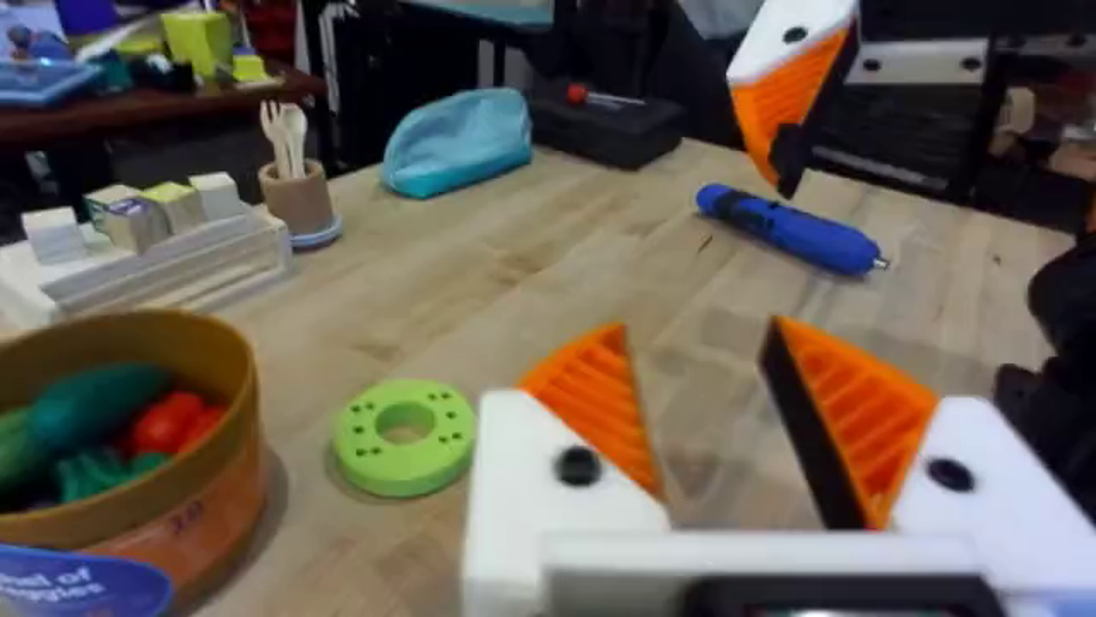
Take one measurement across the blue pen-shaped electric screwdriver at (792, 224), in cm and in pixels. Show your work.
Real size ≈ 4.6 cm
Opposite edges: (783, 252), (798, 209)
Size in pixels = √((798 − 783)² + (252 − 209)²) = 46 px
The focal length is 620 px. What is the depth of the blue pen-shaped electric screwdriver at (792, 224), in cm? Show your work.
Distance = focal length × real size / size in pixels = 620 × 4.6 / 46 = 62.0 cm
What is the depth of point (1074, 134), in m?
1.504
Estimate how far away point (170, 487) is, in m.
0.252
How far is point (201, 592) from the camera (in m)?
0.300
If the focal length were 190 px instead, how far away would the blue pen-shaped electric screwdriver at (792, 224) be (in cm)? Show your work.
Distance = focal length × real size / size in pixels = 190 × 4.6 / 46 = 19.0 cm
